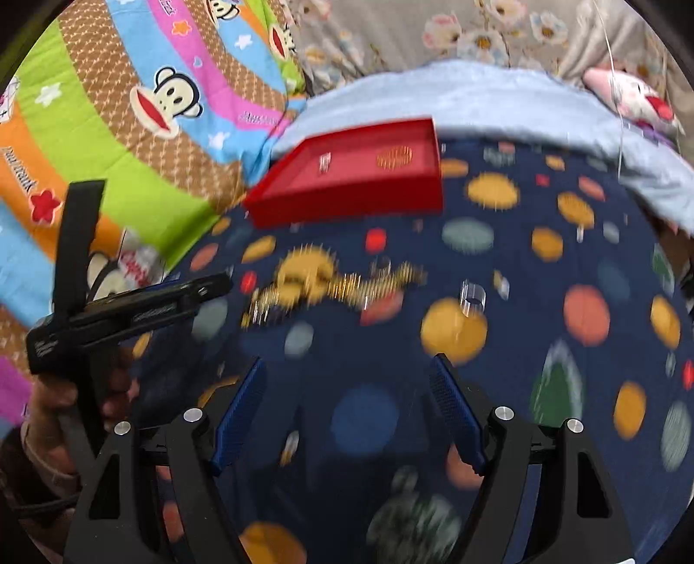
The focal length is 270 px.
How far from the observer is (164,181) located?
1.247ft

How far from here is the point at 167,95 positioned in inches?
15.31

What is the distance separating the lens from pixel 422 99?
52.7 centimetres

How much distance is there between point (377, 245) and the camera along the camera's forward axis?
0.251 metres

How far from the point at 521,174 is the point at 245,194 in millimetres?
473

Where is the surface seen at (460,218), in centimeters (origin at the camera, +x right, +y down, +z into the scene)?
(11.3, -7.5, 24.9)

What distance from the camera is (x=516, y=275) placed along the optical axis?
18.9 cm

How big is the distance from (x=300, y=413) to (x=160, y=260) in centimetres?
35.6

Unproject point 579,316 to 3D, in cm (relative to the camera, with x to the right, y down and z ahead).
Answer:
(17.5, 1.8, 14.8)

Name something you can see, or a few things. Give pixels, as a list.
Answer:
- monkey quilt (143, 109)

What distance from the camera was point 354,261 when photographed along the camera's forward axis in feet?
0.815

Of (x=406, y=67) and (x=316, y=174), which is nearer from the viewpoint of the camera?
(x=316, y=174)

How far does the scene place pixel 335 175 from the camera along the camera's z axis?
395 millimetres

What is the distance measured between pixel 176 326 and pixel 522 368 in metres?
0.335

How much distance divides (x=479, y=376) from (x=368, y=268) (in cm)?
13.3

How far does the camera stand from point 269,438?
161 millimetres

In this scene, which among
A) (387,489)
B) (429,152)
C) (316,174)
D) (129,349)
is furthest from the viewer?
(316,174)

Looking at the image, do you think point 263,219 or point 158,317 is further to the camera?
point 263,219
